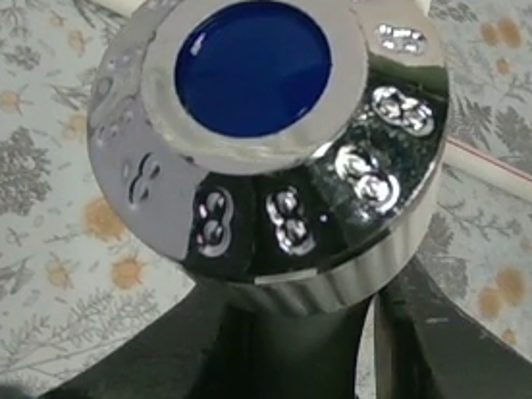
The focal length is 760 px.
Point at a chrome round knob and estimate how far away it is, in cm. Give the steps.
Pixel: (270, 99)
Edges: (113, 42), (434, 193)
Size in the image = √((434 − 113)² + (193 − 42)²) = 355 px
True size ≈ 4.3 cm
Depth = focal length × true size ÷ size in the image = 760 × 4.3 ÷ 355 = 9.2 cm
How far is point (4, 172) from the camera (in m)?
0.468
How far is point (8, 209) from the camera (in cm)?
46.3
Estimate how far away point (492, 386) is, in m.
0.077
